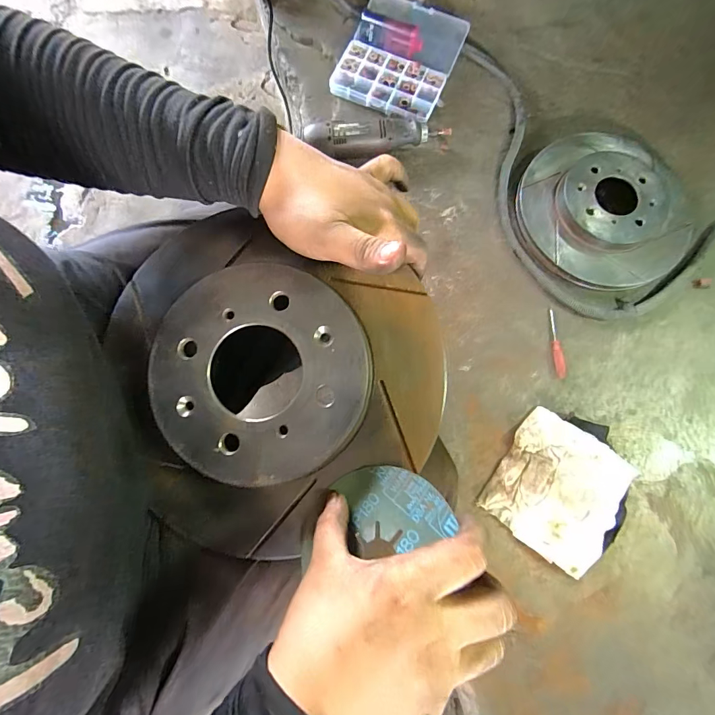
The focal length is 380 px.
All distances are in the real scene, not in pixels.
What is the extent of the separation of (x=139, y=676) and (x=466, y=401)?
0.426m

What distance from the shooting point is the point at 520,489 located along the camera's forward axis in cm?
49.2

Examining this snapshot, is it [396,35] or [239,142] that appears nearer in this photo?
[239,142]

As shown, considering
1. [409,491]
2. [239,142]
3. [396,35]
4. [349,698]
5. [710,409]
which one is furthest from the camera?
[396,35]

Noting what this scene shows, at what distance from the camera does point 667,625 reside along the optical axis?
465 mm

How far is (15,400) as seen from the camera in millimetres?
160

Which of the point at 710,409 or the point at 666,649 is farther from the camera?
the point at 710,409

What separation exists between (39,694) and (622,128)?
87.3cm

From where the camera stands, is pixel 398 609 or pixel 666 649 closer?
pixel 398 609

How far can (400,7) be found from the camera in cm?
64.4

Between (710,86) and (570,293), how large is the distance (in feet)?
1.560

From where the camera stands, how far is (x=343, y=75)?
633 mm

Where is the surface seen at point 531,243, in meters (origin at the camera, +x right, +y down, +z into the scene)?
(0.261, -0.170, 0.572)

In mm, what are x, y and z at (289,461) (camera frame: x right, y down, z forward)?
(-44, 68, 249)

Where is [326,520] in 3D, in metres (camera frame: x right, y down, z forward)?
(-0.019, 0.102, 0.238)

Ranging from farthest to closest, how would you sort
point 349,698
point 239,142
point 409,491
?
point 409,491 > point 239,142 > point 349,698

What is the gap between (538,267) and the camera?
0.564 meters

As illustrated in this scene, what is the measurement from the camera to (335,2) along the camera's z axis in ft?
2.228

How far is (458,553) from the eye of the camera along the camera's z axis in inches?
7.50

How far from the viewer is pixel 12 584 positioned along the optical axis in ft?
0.457

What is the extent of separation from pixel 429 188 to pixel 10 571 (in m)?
0.626

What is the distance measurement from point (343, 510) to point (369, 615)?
70mm

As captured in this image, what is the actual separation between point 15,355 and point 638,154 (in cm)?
77.2
